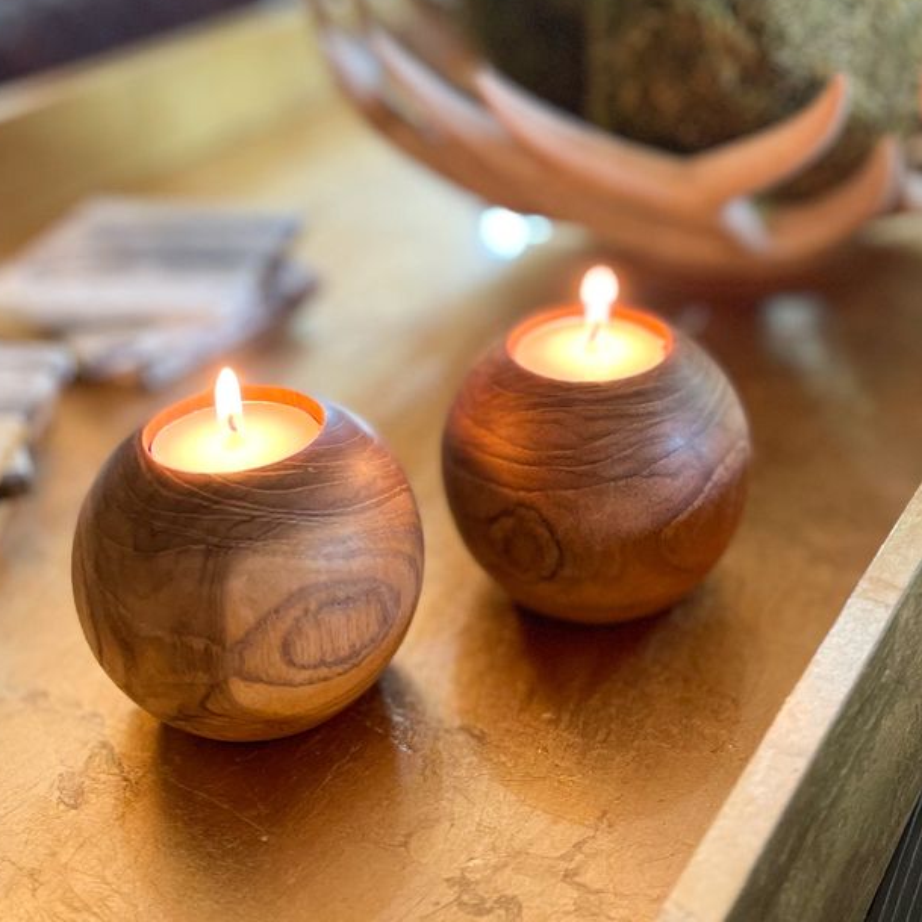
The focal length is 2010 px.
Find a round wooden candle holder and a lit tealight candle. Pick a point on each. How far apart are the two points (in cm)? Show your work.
Round wooden candle holder: pixel (249, 579), depth ≈ 43.6 cm
Lit tealight candle: pixel (233, 432), depth ≈ 46.9 cm
Difference in the image plane ≈ 3.2 cm
Depth difference = 46.9 − 43.6 = 3.3 cm
Total distance = √(difference in the image plane² + depth difference²) = √(3.2² + 3.3²) = 4.6 cm
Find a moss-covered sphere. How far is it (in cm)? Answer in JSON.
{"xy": [762, 11], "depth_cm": 60.1}
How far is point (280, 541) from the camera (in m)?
0.44
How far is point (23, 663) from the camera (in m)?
0.51
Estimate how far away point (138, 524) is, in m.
0.45
